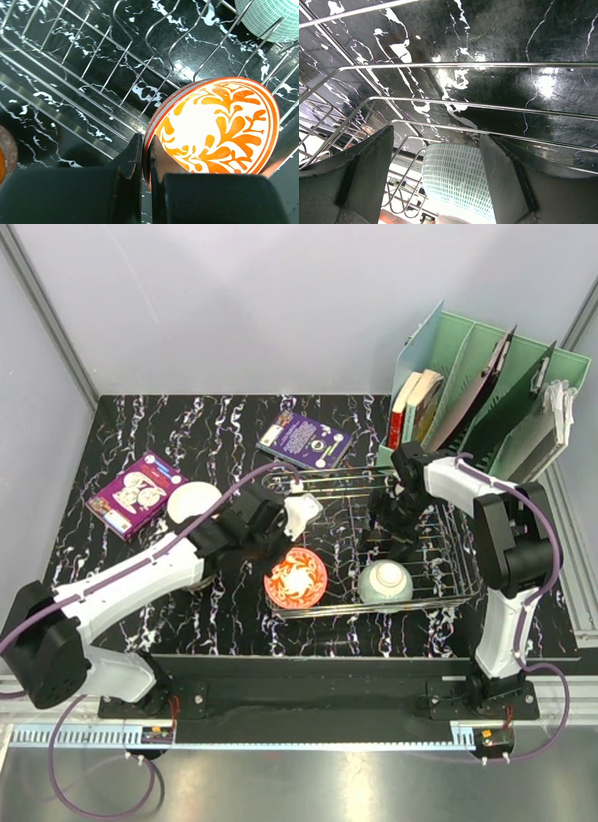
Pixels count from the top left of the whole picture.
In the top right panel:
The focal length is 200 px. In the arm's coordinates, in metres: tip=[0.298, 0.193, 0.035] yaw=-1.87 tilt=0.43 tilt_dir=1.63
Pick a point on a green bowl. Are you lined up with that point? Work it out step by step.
Green bowl: pixel (453, 181)
Where the gripper would land: (448, 101)
Offset right in the image ≈ 0.026 m
Offset up in the image ≈ -0.019 m
Image right, in the arm's axes = (cos(yaw), sin(yaw)) = (cos(-1.87), sin(-1.87)) = (-0.295, -0.956)
Image up, in the arm's axes = (-sin(yaw), cos(yaw)) = (0.956, -0.295)
Move = offset right × image right + offset up × image up = 0.026 × (-0.295, -0.956) + (-0.019) × (0.956, -0.295) = (-0.026, -0.019) m
Goal = tip + move = (0.298, 0.193) + (-0.026, -0.019) = (0.272, 0.174) m
Length of the move = √((-0.026)² + (-0.019)²) = 0.032 m
Lined up (within 0.02 m)? 0.032 ≥ 0.02, so no
